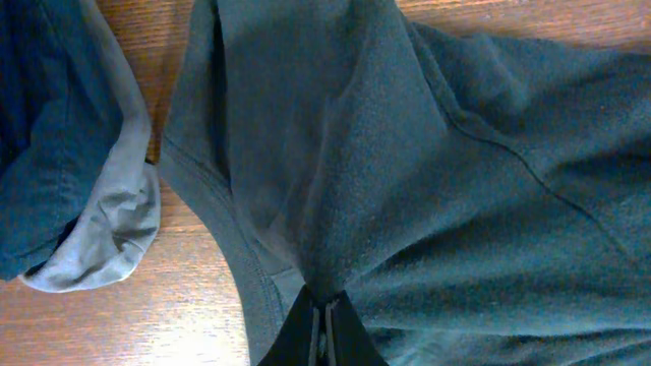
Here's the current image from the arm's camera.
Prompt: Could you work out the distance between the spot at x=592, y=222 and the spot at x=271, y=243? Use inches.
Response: 6.6 inches

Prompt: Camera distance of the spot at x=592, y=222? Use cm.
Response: 17.0 centimeters

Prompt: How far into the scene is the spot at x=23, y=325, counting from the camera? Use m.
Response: 0.205 meters

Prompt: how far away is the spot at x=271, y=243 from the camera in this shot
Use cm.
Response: 16.7 centimeters

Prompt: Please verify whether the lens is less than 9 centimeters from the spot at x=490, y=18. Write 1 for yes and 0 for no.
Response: 0

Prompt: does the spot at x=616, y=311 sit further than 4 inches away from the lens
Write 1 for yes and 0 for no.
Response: 1

